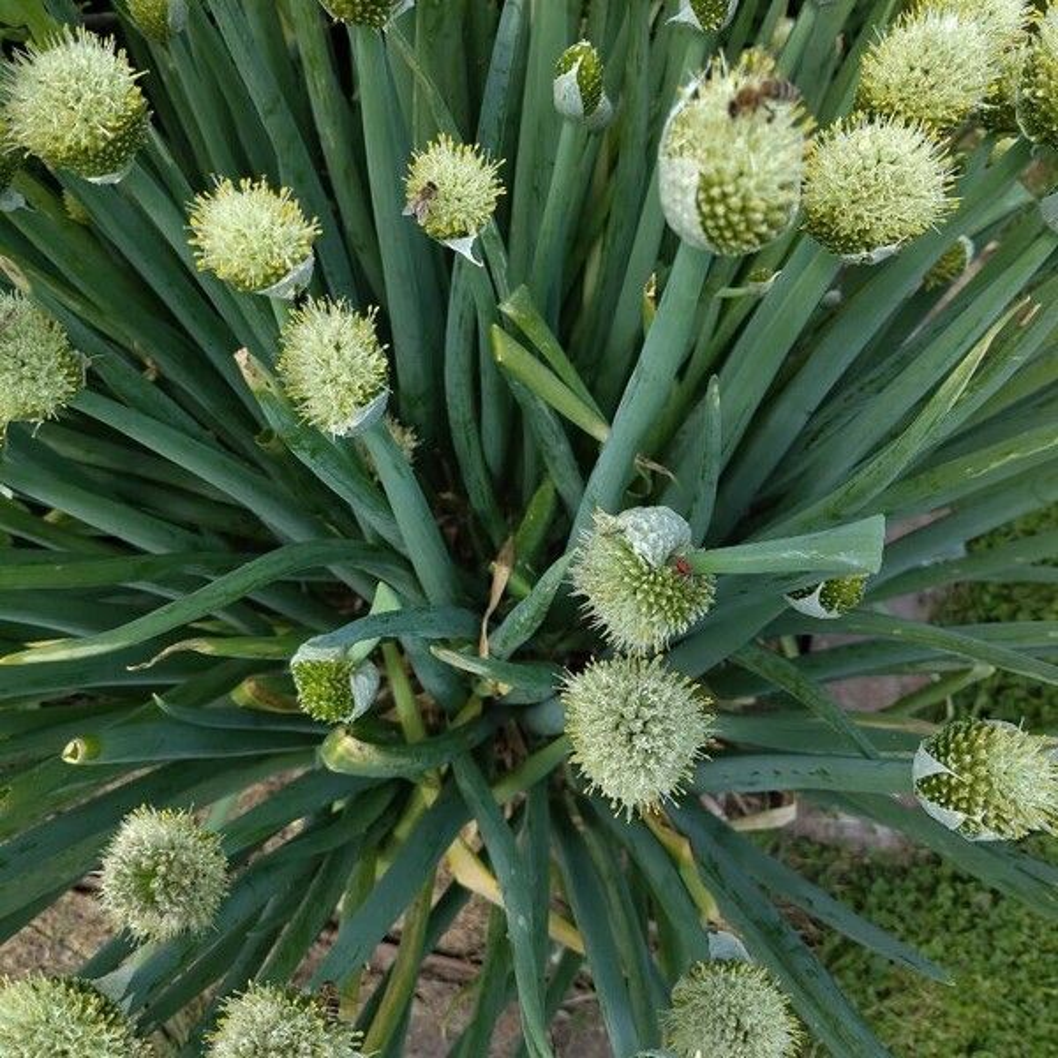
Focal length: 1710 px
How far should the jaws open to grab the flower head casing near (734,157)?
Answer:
roughly 3cm
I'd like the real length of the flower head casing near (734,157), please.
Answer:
roughly 4cm
